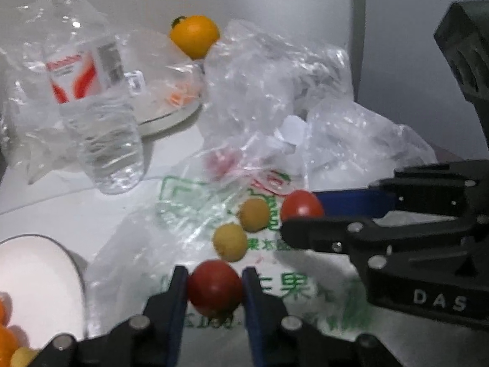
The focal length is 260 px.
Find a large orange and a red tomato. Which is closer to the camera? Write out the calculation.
Large orange: at (194, 35), depth ≈ 37.8 cm
Red tomato: at (215, 293), depth ≈ 10.4 cm
Comparison: 10.4 < 37.8
Closer to the camera: red tomato
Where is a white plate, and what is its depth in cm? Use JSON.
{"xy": [34, 271], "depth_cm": 17.5}
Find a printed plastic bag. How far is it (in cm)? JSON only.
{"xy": [298, 300], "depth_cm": 15.9}
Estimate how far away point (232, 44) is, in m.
0.19
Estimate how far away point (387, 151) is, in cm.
18.9
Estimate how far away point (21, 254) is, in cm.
17.7
